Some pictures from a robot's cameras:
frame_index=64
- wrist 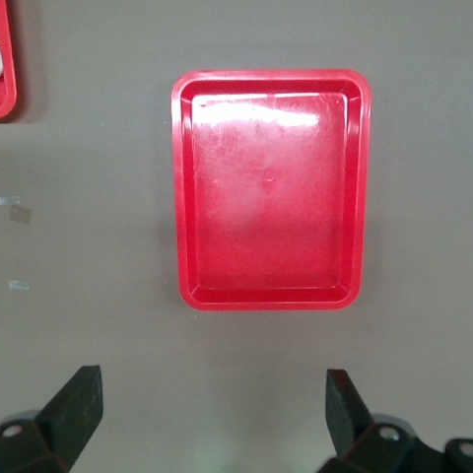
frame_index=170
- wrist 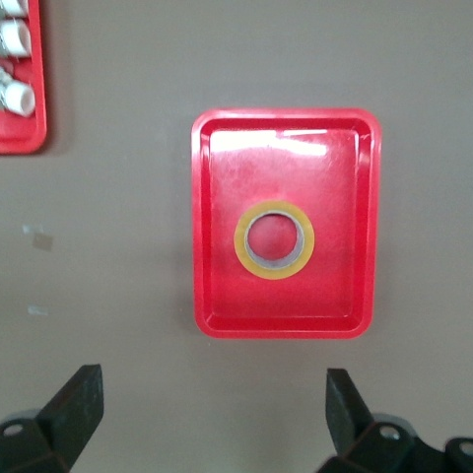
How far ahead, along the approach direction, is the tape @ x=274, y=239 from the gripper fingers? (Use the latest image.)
Roughly 42 centimetres ahead of the tips.
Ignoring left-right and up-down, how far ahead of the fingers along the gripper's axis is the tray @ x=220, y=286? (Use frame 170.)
About 42 centimetres.
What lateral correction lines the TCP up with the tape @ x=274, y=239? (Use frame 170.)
Close to 6 centimetres right.
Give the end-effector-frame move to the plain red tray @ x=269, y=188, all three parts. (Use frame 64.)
I'd say 5 centimetres right, 9 centimetres up and 40 centimetres forward.
